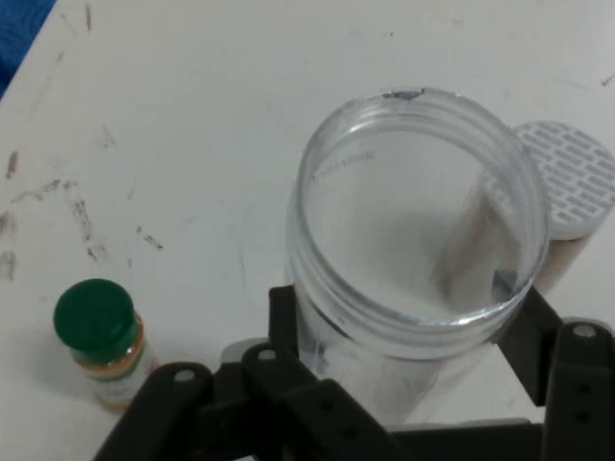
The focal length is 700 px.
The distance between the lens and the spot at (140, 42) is 55.8cm.
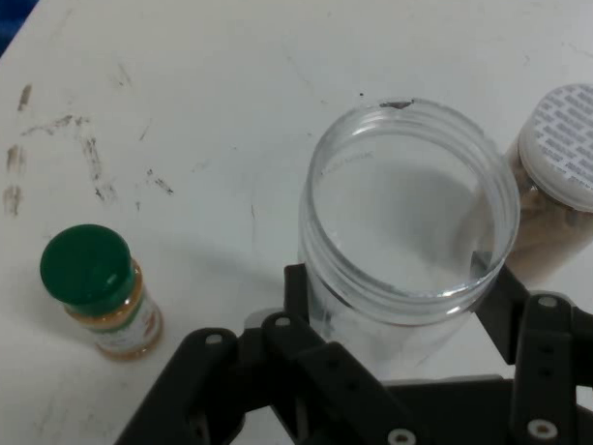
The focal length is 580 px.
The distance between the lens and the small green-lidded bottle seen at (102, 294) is 24.8cm.
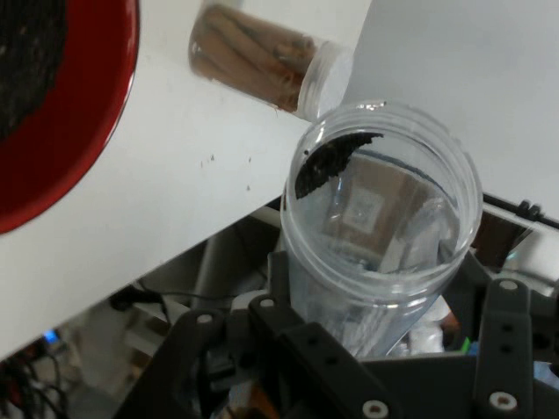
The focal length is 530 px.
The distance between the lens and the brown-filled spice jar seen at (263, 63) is 40.9cm.
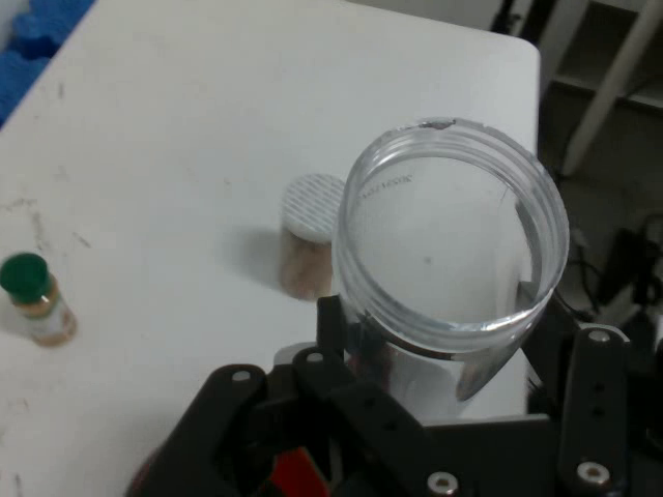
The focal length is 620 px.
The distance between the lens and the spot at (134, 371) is 55.2cm.
